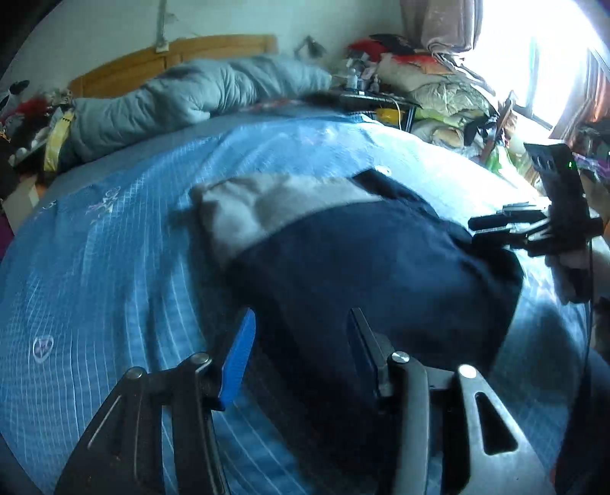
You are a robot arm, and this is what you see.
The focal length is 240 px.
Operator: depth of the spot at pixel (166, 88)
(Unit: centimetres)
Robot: 69.2 cm
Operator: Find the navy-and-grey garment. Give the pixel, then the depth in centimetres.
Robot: (343, 243), 18.7 cm
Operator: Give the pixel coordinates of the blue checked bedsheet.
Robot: (114, 266)
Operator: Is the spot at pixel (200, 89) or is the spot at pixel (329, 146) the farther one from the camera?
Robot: the spot at pixel (200, 89)
